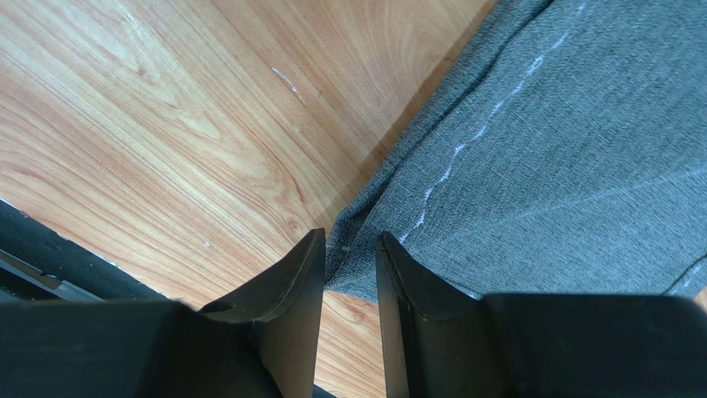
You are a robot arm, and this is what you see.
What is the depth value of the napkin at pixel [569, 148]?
about 0.179 m
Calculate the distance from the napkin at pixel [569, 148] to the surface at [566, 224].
about 0.048 m
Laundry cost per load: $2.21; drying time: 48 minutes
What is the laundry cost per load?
$2.21 per load
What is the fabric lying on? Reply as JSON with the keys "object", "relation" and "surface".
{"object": "grey cloth", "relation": "on", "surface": "wood-grain surface"}
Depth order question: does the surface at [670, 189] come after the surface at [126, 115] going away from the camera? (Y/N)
Y
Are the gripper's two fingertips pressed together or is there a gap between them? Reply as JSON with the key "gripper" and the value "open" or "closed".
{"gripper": "open"}
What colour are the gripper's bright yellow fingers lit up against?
The gripper's fingers are black, not bright yellow, and they are seen against cloth and a wood-grain surface.
